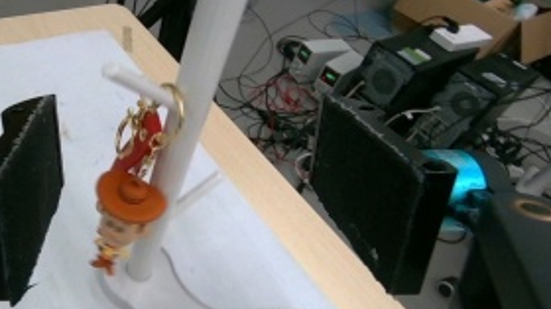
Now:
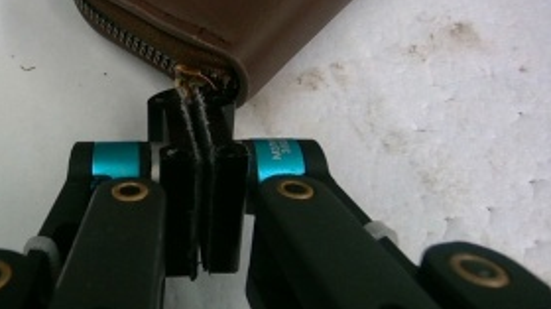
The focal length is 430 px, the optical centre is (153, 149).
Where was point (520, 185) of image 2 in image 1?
out of view
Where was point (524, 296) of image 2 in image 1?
on the gripper
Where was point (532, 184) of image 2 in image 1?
out of view
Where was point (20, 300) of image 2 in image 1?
on the gripper
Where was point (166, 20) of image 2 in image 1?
out of view
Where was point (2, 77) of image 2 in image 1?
out of view
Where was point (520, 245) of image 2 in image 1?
out of view
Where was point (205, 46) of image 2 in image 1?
out of view
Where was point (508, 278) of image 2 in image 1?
on the gripper
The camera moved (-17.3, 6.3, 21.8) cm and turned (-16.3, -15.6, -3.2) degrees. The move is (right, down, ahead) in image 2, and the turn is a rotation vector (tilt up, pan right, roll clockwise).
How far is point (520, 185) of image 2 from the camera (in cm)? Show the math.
Match in image 1: out of view, so can't triangulate
Estimated depth ~ 10.5 cm
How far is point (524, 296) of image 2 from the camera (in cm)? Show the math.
Match in image 1: it moves with the camera, so can't triangulate
Estimated depth ~ 5.3 cm
